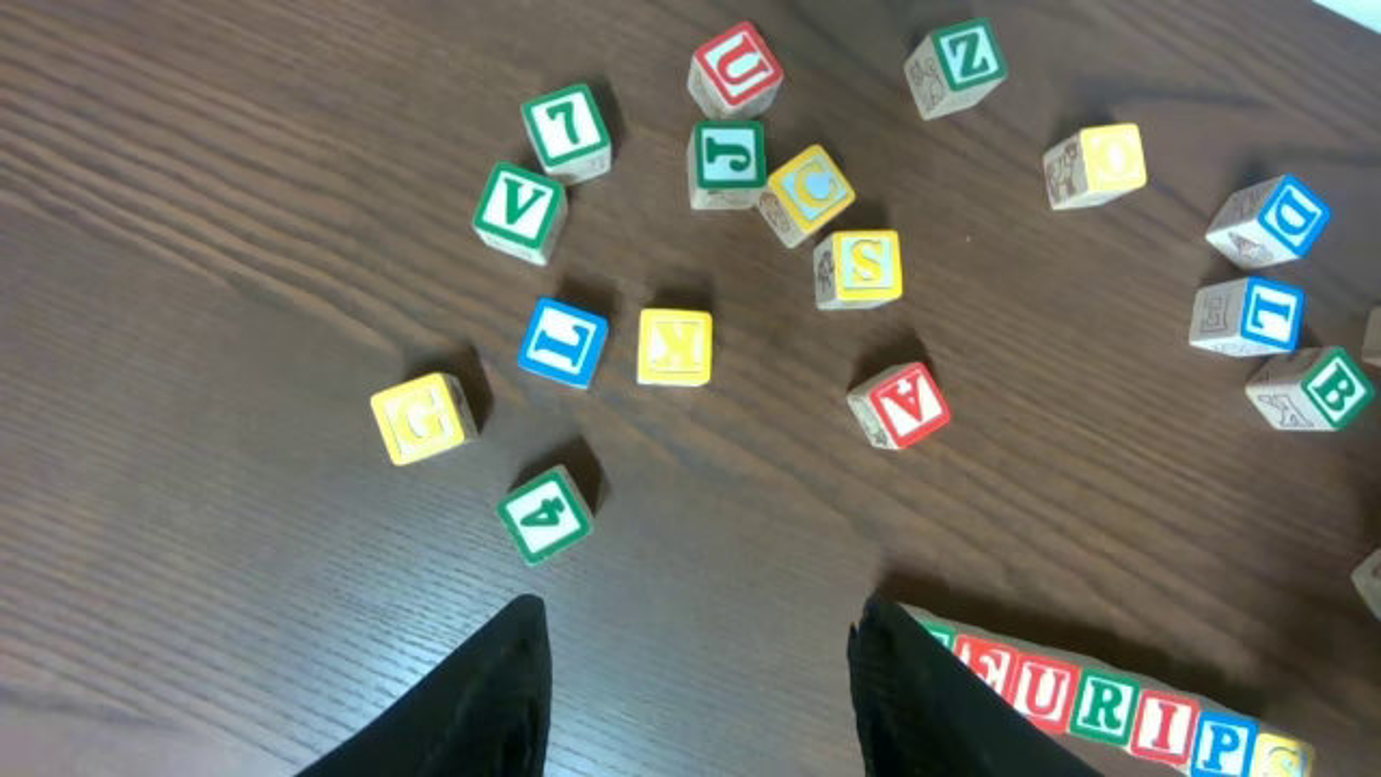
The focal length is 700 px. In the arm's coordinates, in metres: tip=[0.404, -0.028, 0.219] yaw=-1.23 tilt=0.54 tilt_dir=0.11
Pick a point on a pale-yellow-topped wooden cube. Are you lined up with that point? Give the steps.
Pale-yellow-topped wooden cube: at (424, 419)
Spot straight below the gripper: (624, 496)
Error right in the image ≈ -0.082 m
Error up in the image ≈ 0.032 m
Image right, in the arm's axes = (cos(yaw), sin(yaw)) = (cos(-1.23), sin(-1.23)) = (0.334, -0.942)
Image up, in the arm's axes = (-sin(yaw), cos(yaw)) = (0.942, 0.334)
Move = error right × image right + error up × image up = -0.082 × (0.334, -0.942) + 0.032 × (0.942, 0.334) = (0.003, 0.088) m
New position = tip + move = (0.404, -0.028) + (0.003, 0.088) = (0.407, 0.060) m
Distance to move = √(0.003² + 0.088²) = 0.088 m
Lined up (within 0.02 m)? 0.088 ≥ 0.02, so no
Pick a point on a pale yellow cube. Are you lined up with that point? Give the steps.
Pale yellow cube: at (674, 331)
Spot straight below the gripper: (624, 496)
Error right in the image ≈ 0.018 m
Error up in the image ≈ 0.071 m
Image right, in the arm's axes = (cos(yaw), sin(yaw)) = (cos(-1.23), sin(-1.23)) = (0.334, -0.942)
Image up, in the arm's axes = (-sin(yaw), cos(yaw)) = (0.942, 0.334)
Move = error right × image right + error up × image up = 0.018 × (0.334, -0.942) + 0.071 × (0.942, 0.334) = (0.073, 0.007) m
New position = tip + move = (0.404, -0.028) + (0.073, 0.007) = (0.477, -0.021) m
Distance to move = √(0.073² + 0.007²) = 0.073 m
Lined up (within 0.02 m)? 0.073 ≥ 0.02, so no
